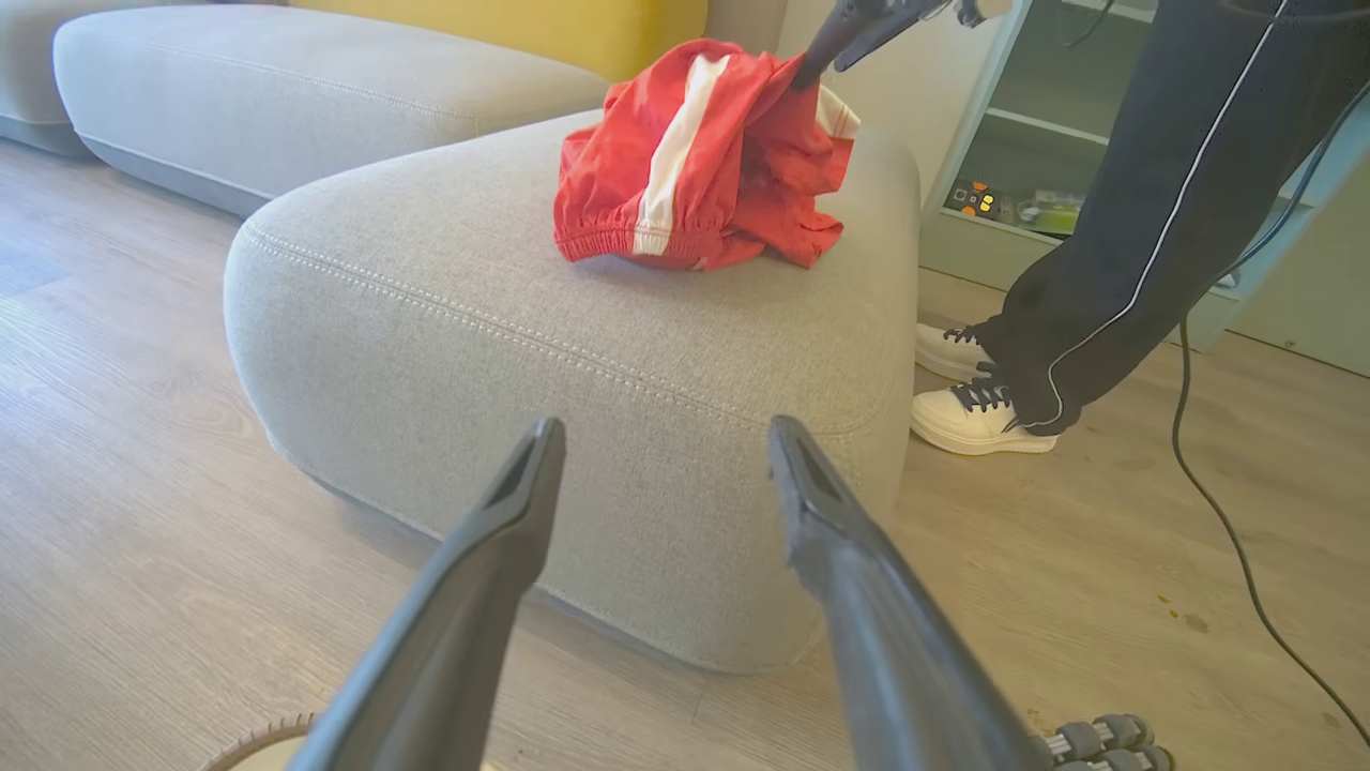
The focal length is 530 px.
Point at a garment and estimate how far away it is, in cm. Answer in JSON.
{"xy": [711, 156], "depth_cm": 31.9}
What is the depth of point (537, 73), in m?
0.95
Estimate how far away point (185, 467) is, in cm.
59.6
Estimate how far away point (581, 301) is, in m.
0.34
